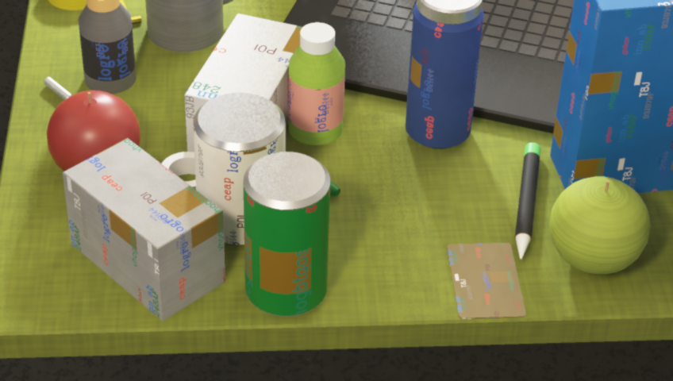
Input: If I'm looking through this camera, how far away is the card @ <486, 280>? Give it in feet.
Output: Approximately 4.0ft
Input: Tell me the distance from the viewpoint to the can @ <232, 150>. Give it in feet.
Output: Approximately 3.9ft
Input: Can you estimate how far pixel <644, 44> is from the marker @ <527, 197>? Give it in feet.
Output: Approximately 0.6ft
Input: Distance, the card @ <486, 280> to the can @ <232, 150>? Give it in feet.
Output: Approximately 0.8ft
Input: Depth of the marker @ <527, 197> from the viewer? Give it in feet.
Output: Approximately 4.2ft
Input: distance from camera to pixel <644, 44>? Give it in feet.
Output: Approximately 3.9ft
Input: Quick one: depth of pixel <220, 210>? Give it in feet.
Output: Approximately 3.8ft
Input: Give the depth of pixel <282, 139> relative to the camera. Give it in feet.
Output: Approximately 4.0ft
